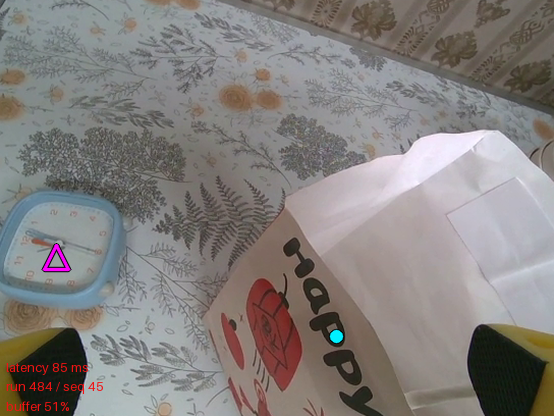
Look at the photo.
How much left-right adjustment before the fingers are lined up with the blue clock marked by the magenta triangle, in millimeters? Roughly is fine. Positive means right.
-172

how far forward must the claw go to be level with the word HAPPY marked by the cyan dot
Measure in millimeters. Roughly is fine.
33

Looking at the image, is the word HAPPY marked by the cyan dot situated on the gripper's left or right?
right

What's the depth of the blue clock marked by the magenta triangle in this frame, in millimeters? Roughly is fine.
316

